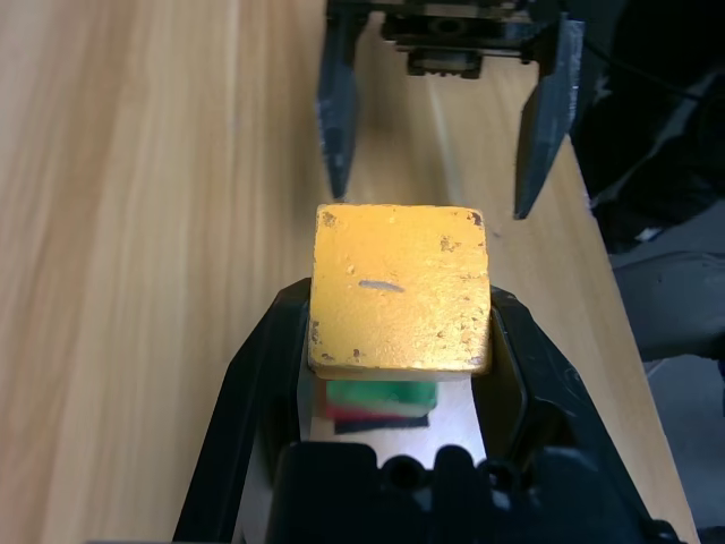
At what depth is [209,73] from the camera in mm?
320

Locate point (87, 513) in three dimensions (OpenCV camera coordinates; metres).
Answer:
(-0.129, 0.112, 0.208)

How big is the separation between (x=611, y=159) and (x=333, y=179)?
3.007 ft

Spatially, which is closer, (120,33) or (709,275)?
(120,33)

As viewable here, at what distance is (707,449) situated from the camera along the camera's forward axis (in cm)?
87.4

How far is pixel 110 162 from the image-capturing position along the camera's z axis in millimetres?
288

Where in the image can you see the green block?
(381, 396)

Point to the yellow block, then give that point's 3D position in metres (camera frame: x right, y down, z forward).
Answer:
[399, 286], at (0.008, 0.002, 0.102)

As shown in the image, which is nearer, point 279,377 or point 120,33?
point 279,377

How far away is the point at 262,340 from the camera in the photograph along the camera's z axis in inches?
3.57

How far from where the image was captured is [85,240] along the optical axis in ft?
0.868

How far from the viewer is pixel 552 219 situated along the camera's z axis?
0.921 ft

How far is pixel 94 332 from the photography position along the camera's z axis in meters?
0.243

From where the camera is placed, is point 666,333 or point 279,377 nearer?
point 279,377

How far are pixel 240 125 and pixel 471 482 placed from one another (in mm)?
292

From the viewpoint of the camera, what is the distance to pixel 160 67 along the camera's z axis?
0.321 meters

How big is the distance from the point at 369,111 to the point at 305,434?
0.873ft

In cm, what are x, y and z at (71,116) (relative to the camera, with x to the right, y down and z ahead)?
(-19.9, -10.9, 30.1)

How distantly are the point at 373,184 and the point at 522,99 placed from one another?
132 millimetres
